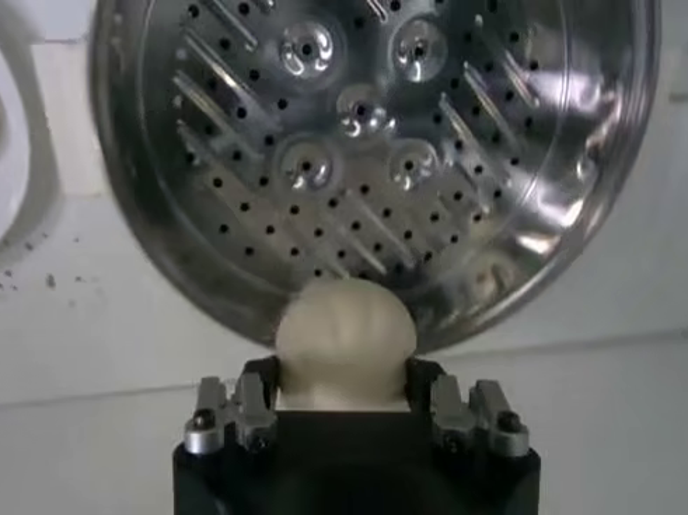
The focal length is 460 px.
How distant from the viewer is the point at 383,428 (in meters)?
0.158

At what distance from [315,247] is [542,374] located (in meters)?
0.368

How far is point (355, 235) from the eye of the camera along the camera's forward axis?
13.39 inches

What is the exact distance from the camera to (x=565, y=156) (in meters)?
0.319

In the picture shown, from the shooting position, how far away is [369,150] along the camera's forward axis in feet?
1.041

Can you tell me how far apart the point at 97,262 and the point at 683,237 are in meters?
0.668

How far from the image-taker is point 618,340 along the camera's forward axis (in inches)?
24.08

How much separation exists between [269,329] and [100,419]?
0.321m

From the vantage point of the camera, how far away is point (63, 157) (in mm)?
241

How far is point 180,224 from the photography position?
1.010 feet

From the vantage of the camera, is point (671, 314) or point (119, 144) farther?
point (671, 314)

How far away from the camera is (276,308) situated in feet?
1.015

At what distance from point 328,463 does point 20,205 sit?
41.8 centimetres

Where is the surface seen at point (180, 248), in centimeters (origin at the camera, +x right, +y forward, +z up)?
(-10.2, 27.9, 0.6)

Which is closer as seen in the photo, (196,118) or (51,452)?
(196,118)

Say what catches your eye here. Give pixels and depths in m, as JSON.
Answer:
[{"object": "pale dome", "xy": [344, 340], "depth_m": 0.224}, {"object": "perforated steel basket", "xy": [369, 154], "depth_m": 0.318}]

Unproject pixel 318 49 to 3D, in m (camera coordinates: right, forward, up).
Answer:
(-0.016, 0.289, 0.131)

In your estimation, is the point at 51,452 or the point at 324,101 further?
the point at 51,452
